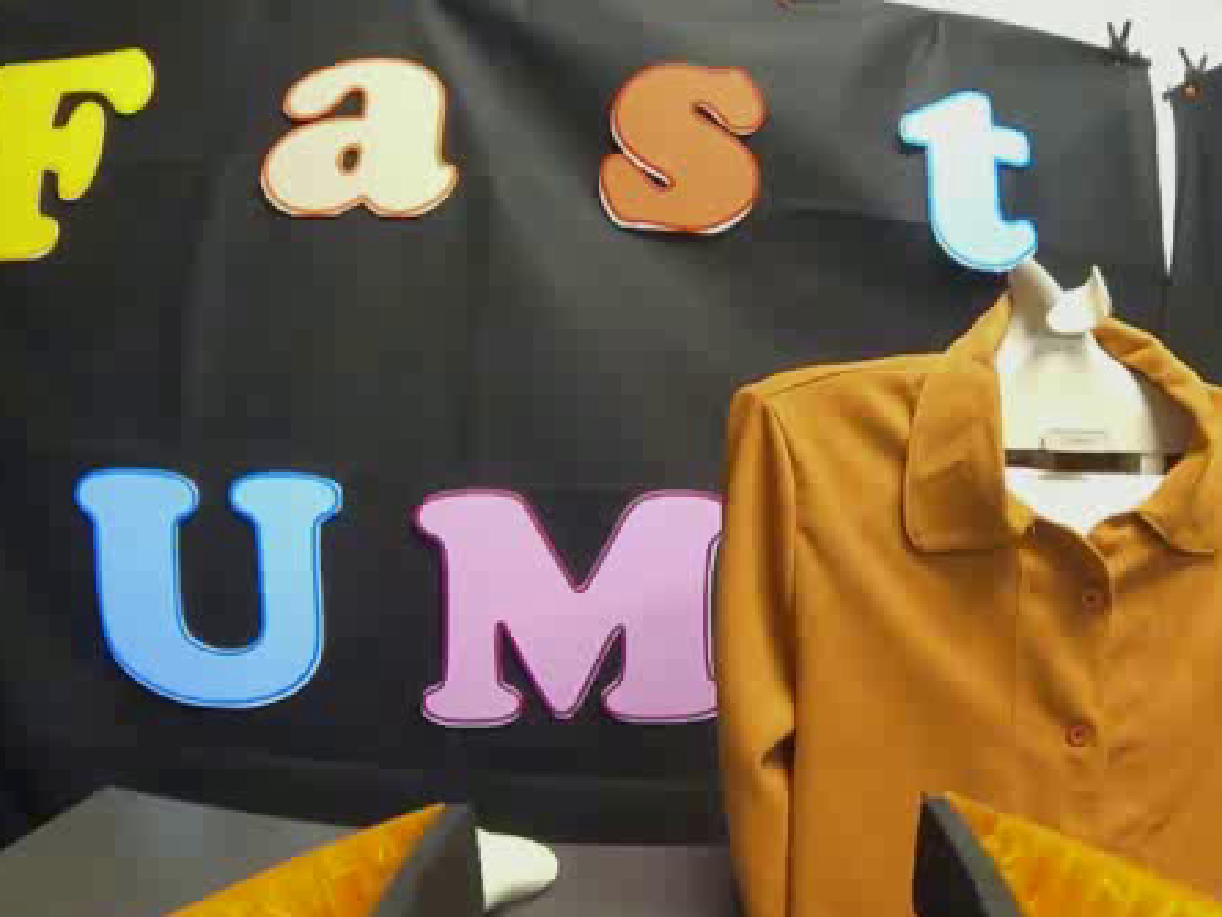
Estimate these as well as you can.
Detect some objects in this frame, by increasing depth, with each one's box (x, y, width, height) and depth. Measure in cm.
blue letter: [77, 469, 266, 239]; 83.4 cm
yellow letter: [261, 58, 195, 159]; 93.7 cm
pink letter: [415, 489, 307, 239]; 95.2 cm
brown letter: [599, 63, 167, 173]; 102.4 cm
blue letter: [898, 91, 140, 184]; 111.0 cm

